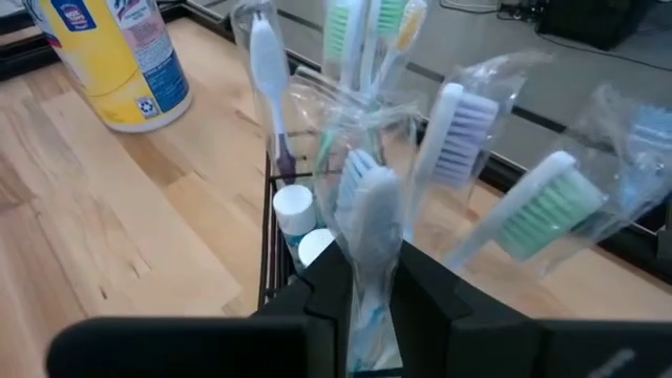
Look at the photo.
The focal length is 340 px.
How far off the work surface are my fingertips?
15.5 centimetres
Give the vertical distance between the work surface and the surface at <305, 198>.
10.4 centimetres
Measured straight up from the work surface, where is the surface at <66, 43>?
11.1 centimetres
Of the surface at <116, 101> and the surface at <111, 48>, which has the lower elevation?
the surface at <116, 101>
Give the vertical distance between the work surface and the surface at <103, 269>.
0.0 centimetres
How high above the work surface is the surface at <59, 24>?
12.8 centimetres
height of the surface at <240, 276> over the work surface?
0.0 centimetres
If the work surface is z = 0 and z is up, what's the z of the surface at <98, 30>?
12.0 centimetres
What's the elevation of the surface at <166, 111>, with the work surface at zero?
1.8 centimetres
